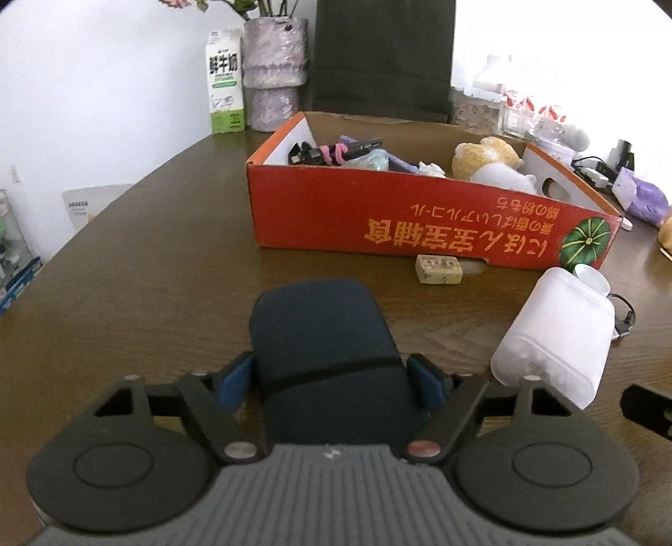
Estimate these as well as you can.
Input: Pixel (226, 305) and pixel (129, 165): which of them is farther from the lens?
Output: Pixel (129, 165)
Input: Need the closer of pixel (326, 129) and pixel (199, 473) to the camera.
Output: Pixel (199, 473)
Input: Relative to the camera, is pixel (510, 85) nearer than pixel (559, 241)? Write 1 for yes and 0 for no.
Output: 0
